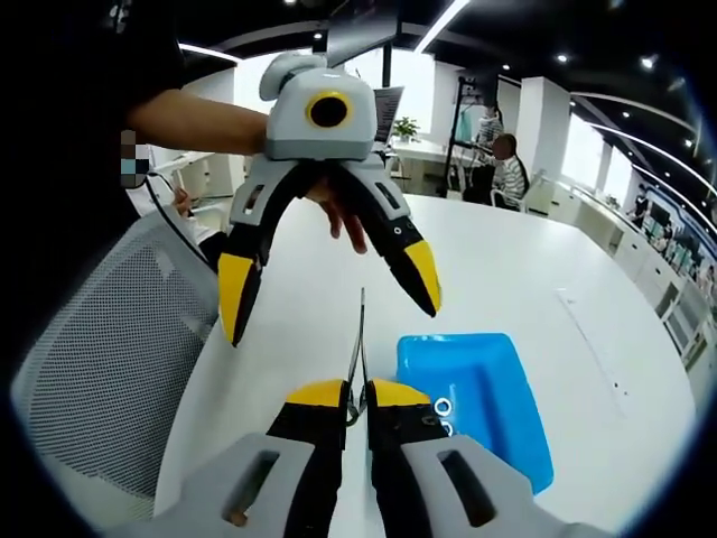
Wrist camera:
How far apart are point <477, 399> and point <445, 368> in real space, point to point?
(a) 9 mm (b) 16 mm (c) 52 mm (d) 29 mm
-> c
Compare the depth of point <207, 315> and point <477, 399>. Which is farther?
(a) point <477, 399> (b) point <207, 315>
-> b
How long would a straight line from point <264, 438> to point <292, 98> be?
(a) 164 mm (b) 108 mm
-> a
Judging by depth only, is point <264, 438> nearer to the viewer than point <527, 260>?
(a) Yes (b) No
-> a
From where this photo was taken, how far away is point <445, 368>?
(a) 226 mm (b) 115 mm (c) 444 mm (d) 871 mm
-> a
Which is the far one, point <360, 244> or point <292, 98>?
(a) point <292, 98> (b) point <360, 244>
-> b
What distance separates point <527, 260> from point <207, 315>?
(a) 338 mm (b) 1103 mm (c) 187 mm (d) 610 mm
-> d
